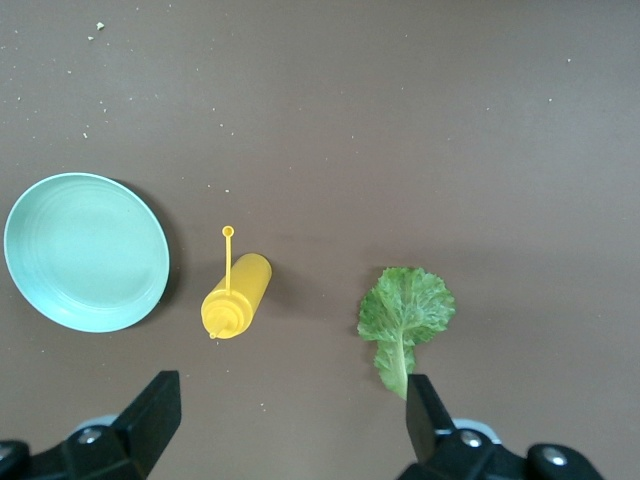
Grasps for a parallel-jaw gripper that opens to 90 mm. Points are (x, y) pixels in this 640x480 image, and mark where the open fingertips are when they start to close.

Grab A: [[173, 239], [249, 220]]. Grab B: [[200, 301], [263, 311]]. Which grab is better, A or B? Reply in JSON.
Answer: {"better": "B", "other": "off_balance"}

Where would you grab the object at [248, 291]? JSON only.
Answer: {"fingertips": [[193, 298], [271, 305]]}

